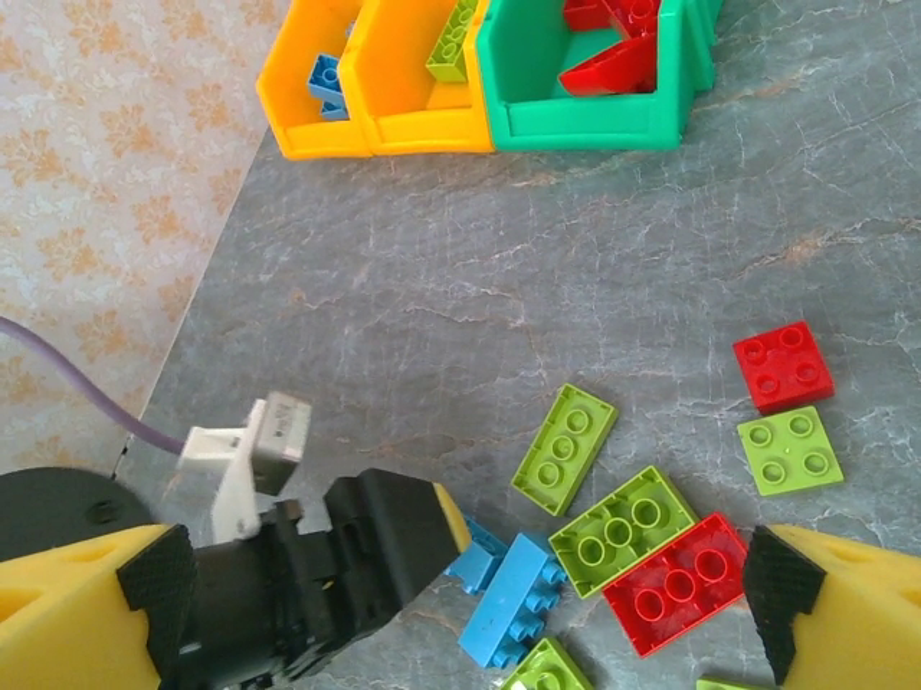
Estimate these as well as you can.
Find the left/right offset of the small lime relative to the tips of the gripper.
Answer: right by 0.136 m
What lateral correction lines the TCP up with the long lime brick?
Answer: right by 0.053 m
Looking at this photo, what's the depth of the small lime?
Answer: approx. 0.233 m
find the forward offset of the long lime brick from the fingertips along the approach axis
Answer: approx. 0.177 m
